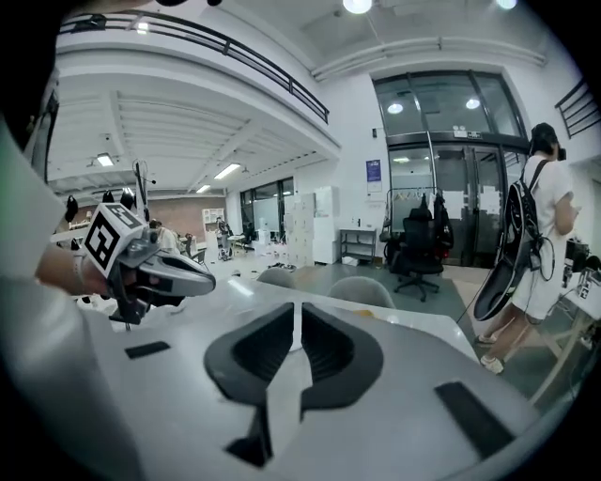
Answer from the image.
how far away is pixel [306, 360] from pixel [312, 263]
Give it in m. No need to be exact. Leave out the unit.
3.1
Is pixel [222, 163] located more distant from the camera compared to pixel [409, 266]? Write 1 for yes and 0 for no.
1
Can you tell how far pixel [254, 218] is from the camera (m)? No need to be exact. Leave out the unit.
5.1
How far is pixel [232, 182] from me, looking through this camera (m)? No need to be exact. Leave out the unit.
4.8
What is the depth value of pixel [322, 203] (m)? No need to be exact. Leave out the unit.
3.1
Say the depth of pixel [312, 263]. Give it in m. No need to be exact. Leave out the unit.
3.3
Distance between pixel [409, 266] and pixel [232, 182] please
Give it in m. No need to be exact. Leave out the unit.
5.6
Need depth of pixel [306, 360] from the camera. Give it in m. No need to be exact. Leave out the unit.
0.3
